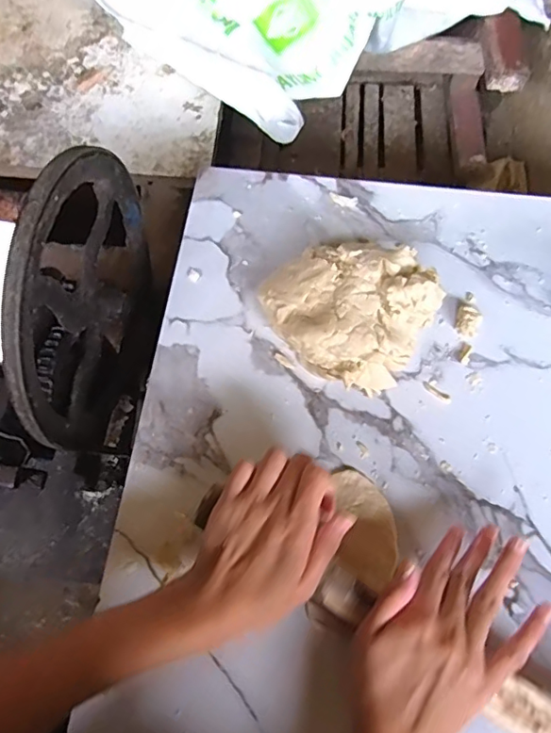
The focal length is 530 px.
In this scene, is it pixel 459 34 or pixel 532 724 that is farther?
pixel 459 34

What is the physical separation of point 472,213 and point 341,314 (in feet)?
0.680

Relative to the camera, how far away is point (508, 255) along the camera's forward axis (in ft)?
1.616

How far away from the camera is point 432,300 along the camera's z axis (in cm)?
39.3

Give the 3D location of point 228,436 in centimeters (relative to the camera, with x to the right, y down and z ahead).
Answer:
(-3.8, 5.7, 43.2)

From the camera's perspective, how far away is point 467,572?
358 mm

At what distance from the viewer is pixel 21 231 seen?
34.8 centimetres

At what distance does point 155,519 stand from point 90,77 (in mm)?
777

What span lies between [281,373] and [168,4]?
0.679 m

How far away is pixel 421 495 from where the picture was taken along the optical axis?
0.412 metres

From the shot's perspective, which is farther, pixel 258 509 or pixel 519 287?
pixel 519 287

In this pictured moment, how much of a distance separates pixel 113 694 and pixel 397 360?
320mm

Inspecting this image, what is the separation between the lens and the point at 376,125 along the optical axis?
106.3cm

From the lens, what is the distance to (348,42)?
0.805 m

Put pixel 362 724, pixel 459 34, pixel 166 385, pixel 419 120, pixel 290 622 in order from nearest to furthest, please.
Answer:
pixel 362 724, pixel 290 622, pixel 166 385, pixel 459 34, pixel 419 120

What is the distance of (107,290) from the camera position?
1.518ft

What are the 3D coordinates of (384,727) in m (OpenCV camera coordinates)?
(0.064, 0.211, 0.309)

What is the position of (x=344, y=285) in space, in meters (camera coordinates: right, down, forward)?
(0.054, -0.063, 0.411)

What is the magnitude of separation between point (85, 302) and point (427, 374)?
0.991 feet

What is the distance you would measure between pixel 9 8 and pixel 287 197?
0.778 metres

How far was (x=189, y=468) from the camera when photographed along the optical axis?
42.3 centimetres

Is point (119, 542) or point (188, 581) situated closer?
point (188, 581)

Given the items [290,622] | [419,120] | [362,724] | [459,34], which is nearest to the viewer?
[362,724]
